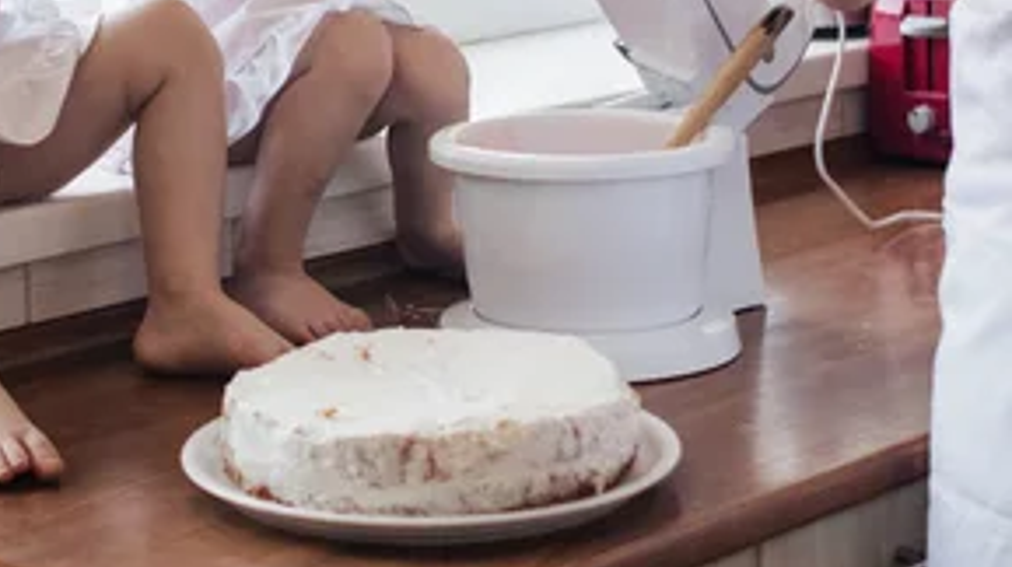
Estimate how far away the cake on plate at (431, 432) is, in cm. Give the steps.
Endpoints: (220, 422), (641, 422)
True size ≈ 23.5 cm
Size in the image = 641 − 220 = 421 px
Focal length ≈ 2510 px
Distance = focal length × true size ÷ size in the image = 2510 × 23.5 ÷ 421 = 140.1 cm
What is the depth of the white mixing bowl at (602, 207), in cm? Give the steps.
Endpoints: (432, 152), (735, 152)
True size ≈ 20.9 cm
Size in the image = 735 − 432 = 303 px
Distance = focal length × true size ÷ size in the image = 2510 × 20.9 ÷ 303 = 173.1 cm
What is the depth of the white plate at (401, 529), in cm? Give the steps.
Endpoints: (181, 473), (678, 467)
True size ≈ 27.3 cm
Size in the image = √((678 − 181)² + (473 − 467)²) = 497 px
Distance = focal length × true size ÷ size in the image = 2510 × 27.3 ÷ 497 = 137.9 cm
